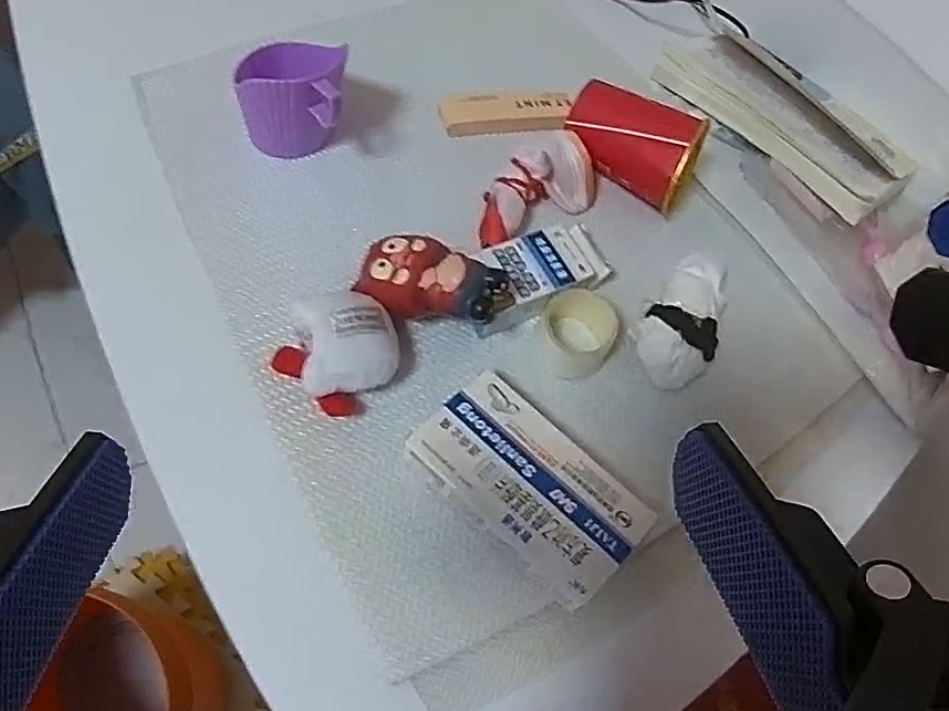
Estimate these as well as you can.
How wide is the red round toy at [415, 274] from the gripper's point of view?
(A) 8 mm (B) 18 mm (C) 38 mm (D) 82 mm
C
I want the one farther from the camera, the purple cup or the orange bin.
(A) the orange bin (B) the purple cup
A
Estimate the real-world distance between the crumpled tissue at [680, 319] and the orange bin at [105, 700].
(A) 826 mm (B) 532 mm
A
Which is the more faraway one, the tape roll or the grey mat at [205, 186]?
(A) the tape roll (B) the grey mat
B
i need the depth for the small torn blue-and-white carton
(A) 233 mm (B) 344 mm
B
